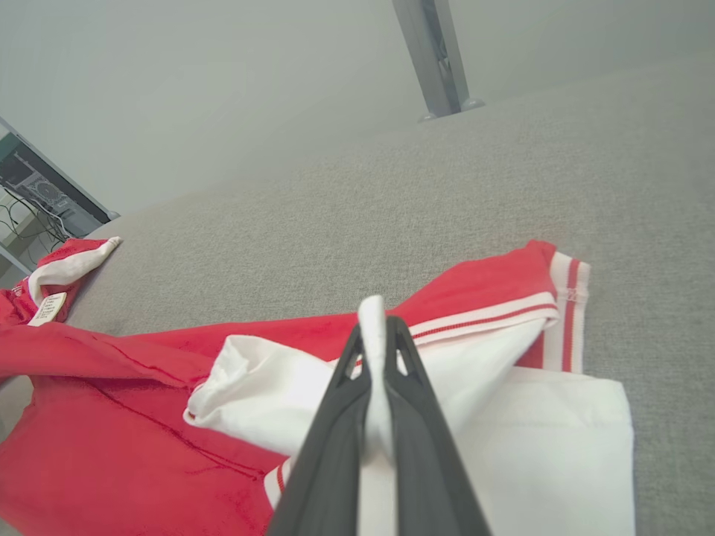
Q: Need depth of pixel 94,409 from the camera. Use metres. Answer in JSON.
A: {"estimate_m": 0.25}
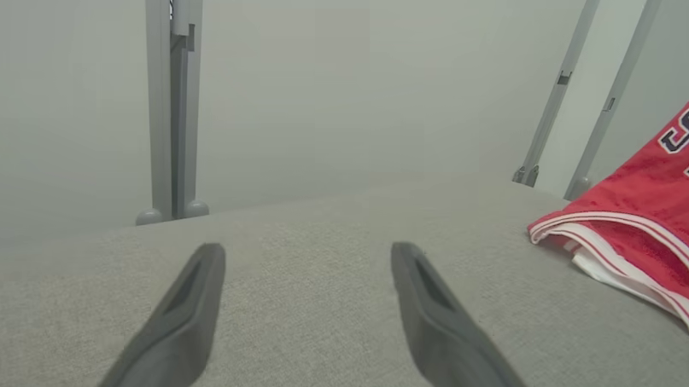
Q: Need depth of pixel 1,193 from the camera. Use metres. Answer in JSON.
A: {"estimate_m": 0.46}
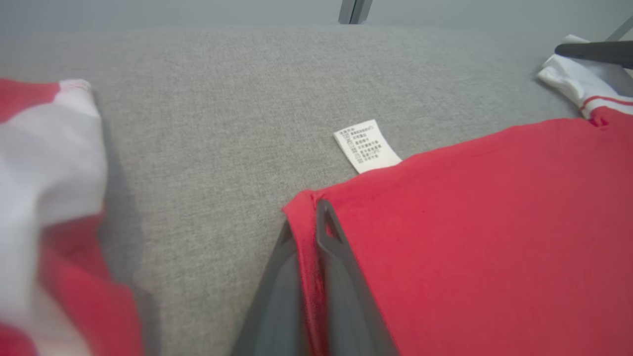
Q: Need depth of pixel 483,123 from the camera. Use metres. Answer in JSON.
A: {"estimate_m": 0.16}
